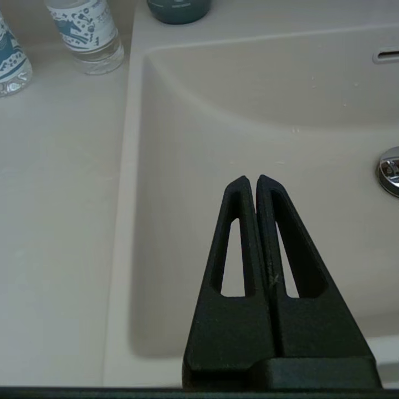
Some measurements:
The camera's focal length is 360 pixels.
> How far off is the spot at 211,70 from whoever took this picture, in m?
0.411
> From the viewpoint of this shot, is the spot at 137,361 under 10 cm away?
nope
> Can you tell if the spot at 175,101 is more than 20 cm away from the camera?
yep
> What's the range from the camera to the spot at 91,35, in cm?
42.1
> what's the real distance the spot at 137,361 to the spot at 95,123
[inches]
11.5
